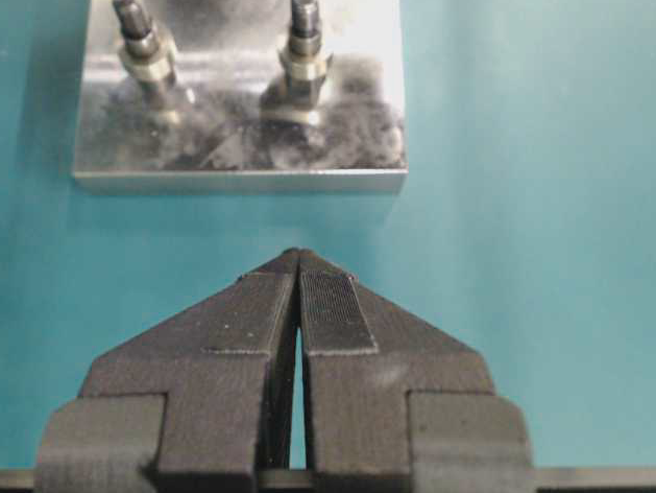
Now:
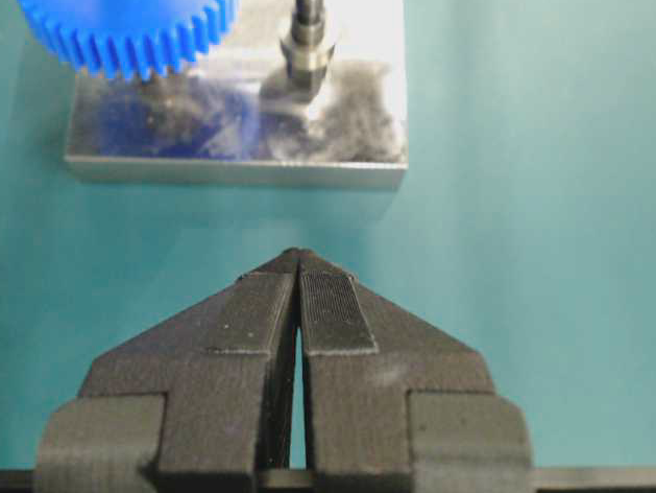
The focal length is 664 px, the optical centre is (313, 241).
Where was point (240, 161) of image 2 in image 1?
[243, 171]
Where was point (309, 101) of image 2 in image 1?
[309, 110]
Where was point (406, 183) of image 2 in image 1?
[406, 187]
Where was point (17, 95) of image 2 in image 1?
[23, 111]
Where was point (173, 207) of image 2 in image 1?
[179, 217]
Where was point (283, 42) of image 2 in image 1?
[281, 54]
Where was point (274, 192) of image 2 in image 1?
[278, 200]
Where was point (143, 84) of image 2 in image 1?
[145, 97]
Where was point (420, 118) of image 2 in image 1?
[419, 121]
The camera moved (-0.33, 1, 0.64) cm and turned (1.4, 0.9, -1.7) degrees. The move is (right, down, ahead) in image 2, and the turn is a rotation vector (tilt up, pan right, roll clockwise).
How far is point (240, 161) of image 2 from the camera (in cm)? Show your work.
Match in image 1: (243, 171)
Lens distortion: small
Without the rotation = (243, 171) rotated by (-1.4, -0.9, 1.7) degrees = (234, 185)
Disparity in y = 185 - 161 = 24 px
Pixels from centre = 185 - 241 = -56 px
Depth = (focal length × move down - pixels from centre × move ahead) / disparity = (664 × 1 - (-56) × 0.64) / 24 = (664 - (-35.84)) / 24 = 699.84 / 24 = 29.2 cm
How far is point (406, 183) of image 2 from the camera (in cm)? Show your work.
Match in image 1: (406, 187)
Lens distortion: small
Without the rotation = (406, 187) rotated by (-1.4, -0.9, 1.7) degrees = (397, 206)
Disparity in y = 206 - 183 = 23 px
Pixels from centre = 206 - 241 = -35 px
Depth = (focal length × move down - pixels from centre × move ahead) / disparity = (664 × 1 - (-35) × 0.64) / 23 = (664 - (-22.4)) / 23 = 686.4 / 23 = 29.8 cm
